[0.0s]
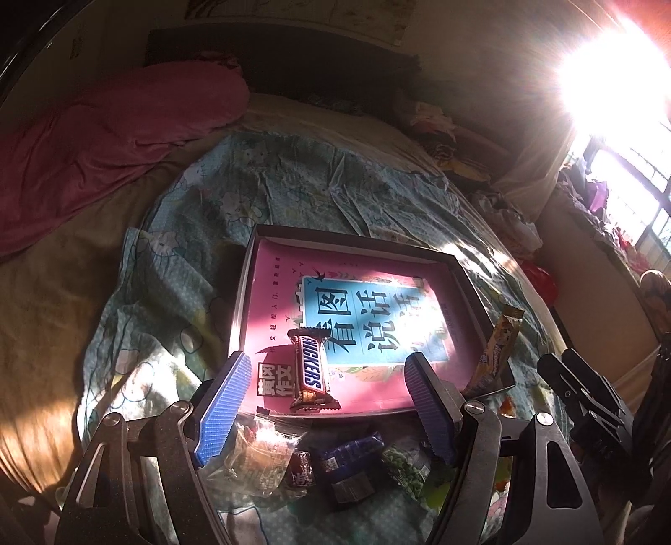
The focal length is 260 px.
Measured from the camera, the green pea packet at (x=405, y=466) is 15.4 cm away.
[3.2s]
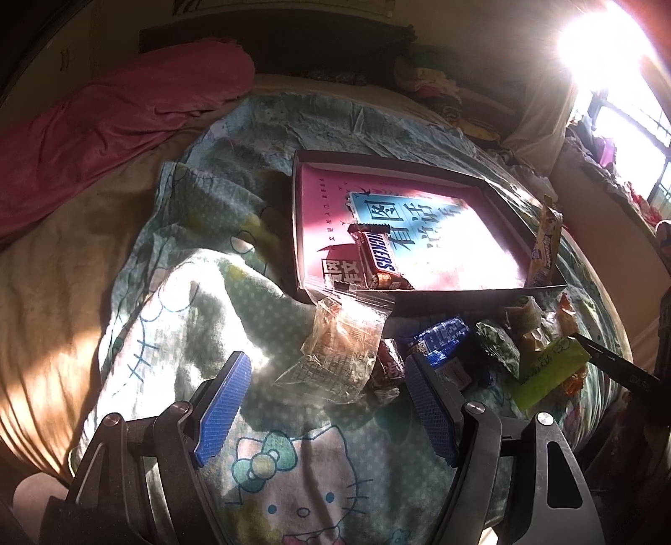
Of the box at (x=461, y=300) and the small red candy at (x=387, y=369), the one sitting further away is the box.
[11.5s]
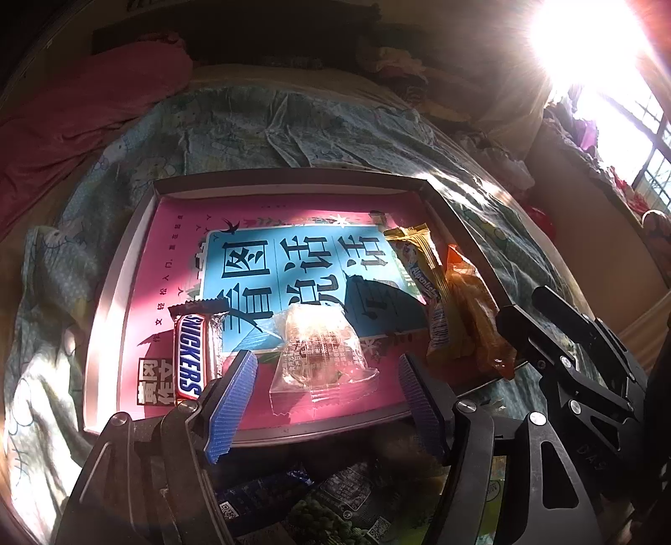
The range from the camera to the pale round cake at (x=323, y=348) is 12.7 cm.
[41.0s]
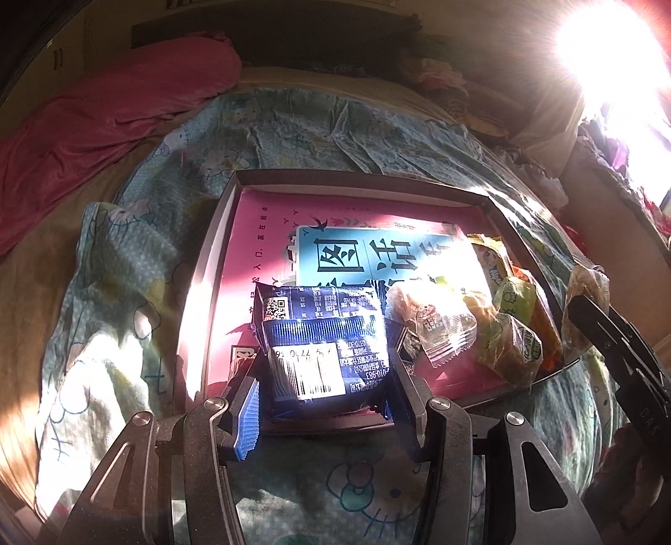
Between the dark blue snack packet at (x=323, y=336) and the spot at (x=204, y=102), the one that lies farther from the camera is the spot at (x=204, y=102).
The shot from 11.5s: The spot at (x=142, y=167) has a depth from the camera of 25.5 cm.
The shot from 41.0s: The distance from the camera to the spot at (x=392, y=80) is 130.7 cm.
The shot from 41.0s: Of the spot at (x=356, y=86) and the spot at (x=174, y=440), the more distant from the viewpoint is the spot at (x=356, y=86).
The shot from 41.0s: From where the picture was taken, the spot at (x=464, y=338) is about 13.3 cm away.
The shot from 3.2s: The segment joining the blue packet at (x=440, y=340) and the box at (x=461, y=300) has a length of 4.0 cm.
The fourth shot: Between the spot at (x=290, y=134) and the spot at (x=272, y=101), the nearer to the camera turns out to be the spot at (x=290, y=134).
